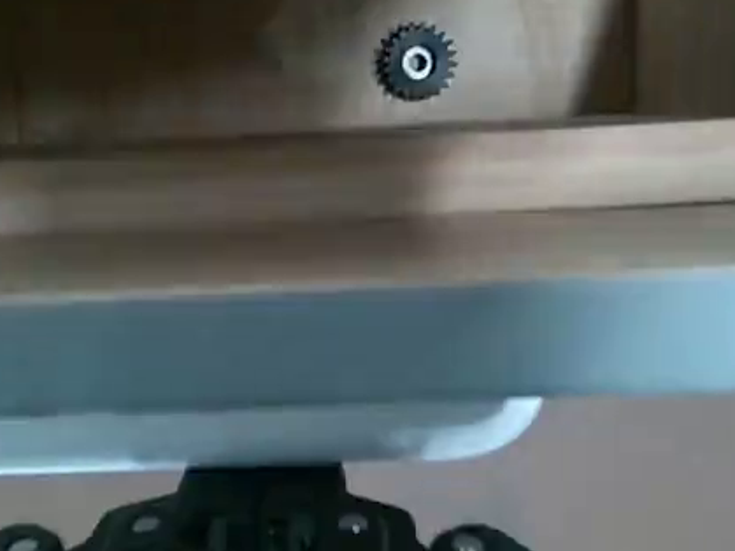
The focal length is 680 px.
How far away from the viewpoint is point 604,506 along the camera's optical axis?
43.6cm

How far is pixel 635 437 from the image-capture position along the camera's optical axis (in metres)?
0.426

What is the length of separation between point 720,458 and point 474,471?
147 mm

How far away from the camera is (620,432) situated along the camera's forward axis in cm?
42.5

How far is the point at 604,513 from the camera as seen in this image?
43.7cm

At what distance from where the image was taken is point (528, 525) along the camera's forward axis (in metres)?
0.438

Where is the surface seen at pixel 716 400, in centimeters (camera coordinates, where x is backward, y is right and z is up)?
(-42.1, 20.6, -7.4)

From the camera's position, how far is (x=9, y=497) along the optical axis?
0.422m

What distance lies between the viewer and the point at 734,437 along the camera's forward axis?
0.427 m

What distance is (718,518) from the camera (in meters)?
0.440

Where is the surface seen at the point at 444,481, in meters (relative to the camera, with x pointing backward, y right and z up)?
(-0.429, 0.047, -0.126)

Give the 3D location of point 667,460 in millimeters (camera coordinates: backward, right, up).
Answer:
(-430, 180, -111)

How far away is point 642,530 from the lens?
440mm
